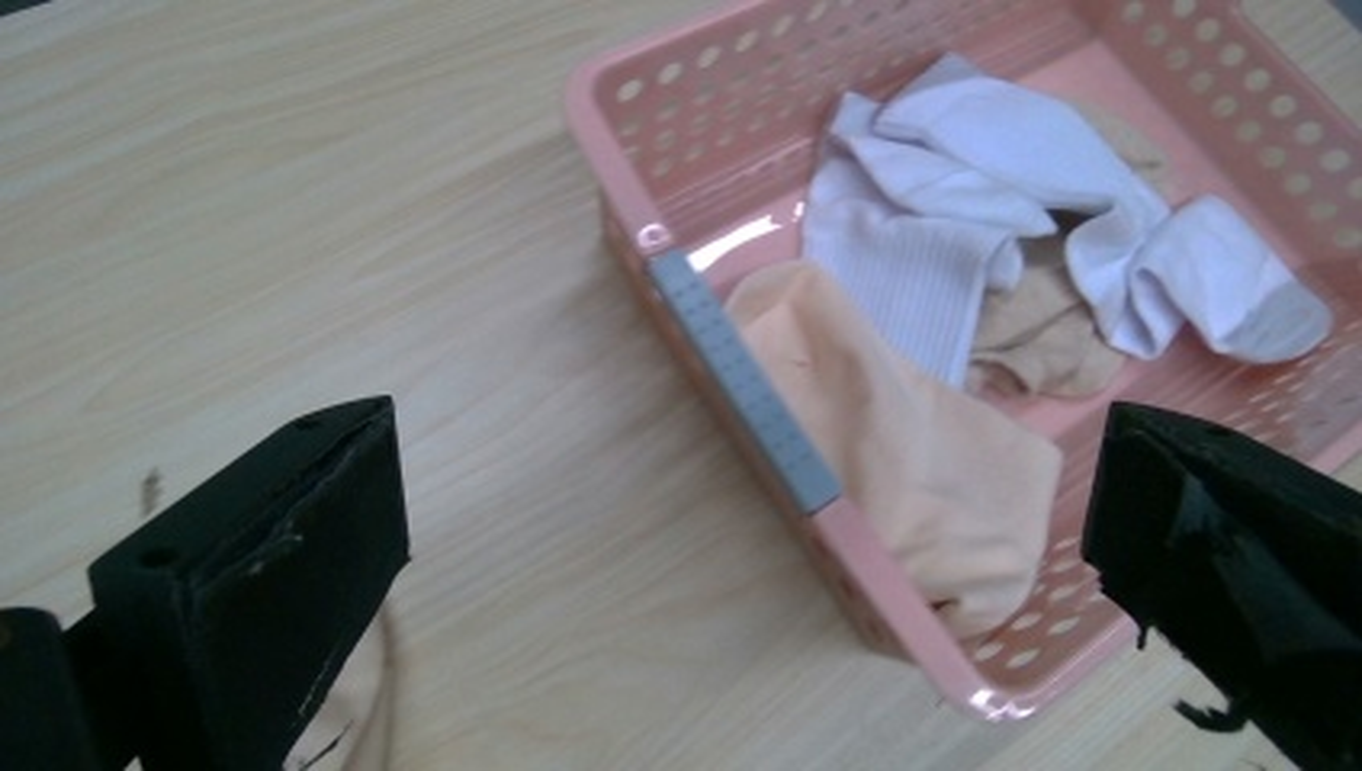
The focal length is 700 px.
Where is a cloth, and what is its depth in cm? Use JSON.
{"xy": [949, 473], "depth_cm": 22.1}
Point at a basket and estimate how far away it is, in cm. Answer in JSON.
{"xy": [698, 104], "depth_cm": 24.7}
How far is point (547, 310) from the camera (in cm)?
27.0
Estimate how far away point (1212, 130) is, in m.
0.315
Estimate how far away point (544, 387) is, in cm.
26.0
